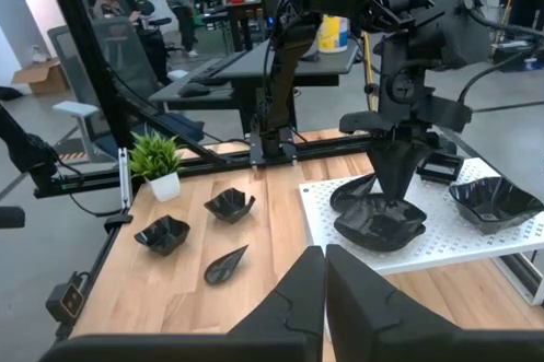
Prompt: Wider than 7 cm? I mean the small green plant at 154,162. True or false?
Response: True.

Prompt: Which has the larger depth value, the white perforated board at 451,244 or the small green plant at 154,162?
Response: The more distant is the small green plant.

